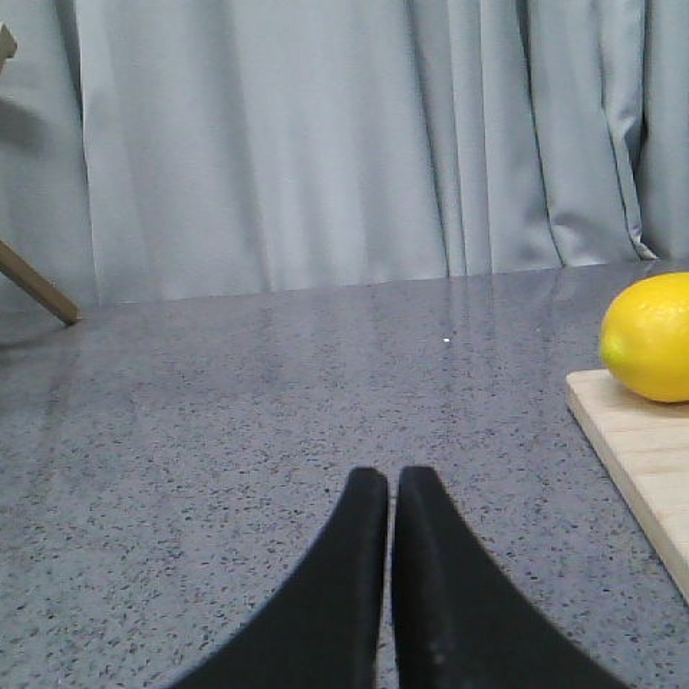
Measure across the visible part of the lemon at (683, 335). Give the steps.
Physical span ≈ 6.6 cm
Edge pixels: (683, 272), (683, 401)
Apparent span = 401 − 272 = 129 px
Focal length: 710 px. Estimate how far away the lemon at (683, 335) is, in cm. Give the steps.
Distance from the camera = focal length × physical span ÷ apparent span = 710 × 6.6 ÷ 129 = 36.3 cm
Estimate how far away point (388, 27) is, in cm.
66.6
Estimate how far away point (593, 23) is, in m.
0.646
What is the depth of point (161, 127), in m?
0.690
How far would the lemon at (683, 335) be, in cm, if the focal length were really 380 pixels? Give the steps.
Distance from the camera = focal length × physical span ÷ apparent span = 380 × 6.6 ÷ 129 = 19.4 cm
